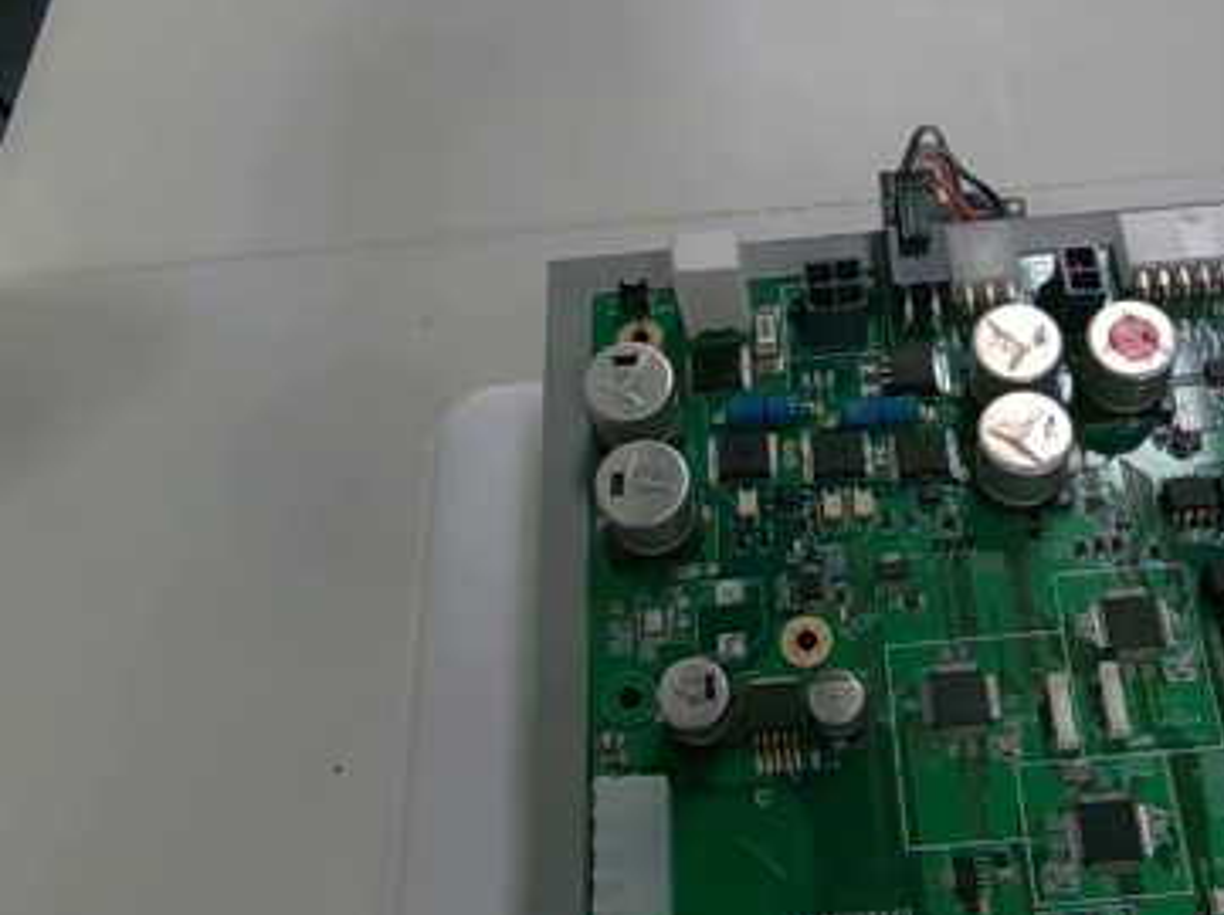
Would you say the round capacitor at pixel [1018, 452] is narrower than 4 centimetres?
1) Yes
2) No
1
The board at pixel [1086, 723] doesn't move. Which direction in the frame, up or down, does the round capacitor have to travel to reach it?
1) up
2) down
2
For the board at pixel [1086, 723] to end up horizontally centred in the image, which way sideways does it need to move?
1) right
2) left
2
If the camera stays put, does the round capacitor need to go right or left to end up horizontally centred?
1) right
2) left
2
